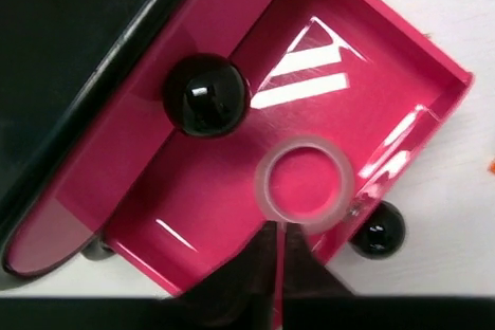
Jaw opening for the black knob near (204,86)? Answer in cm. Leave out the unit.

2.9

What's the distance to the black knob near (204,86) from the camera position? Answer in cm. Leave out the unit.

14.0

